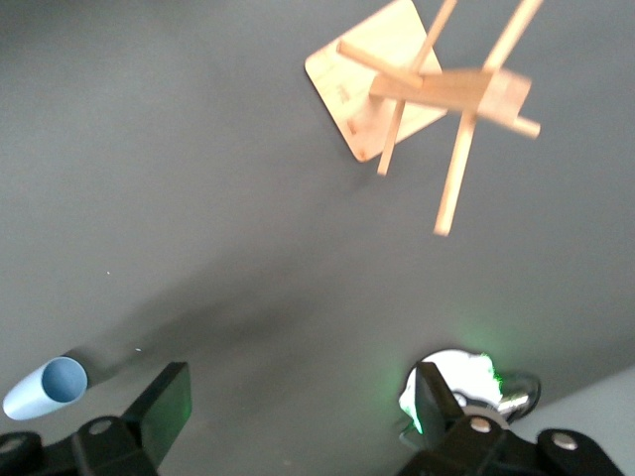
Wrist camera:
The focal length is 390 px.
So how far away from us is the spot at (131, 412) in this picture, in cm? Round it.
Around 12 cm
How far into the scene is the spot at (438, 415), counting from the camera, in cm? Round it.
Around 12 cm
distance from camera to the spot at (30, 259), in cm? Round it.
Around 59 cm
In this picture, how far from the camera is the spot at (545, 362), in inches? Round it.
Around 30 in
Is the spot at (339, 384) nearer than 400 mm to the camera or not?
No
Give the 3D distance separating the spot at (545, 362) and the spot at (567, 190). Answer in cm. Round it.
Around 35 cm
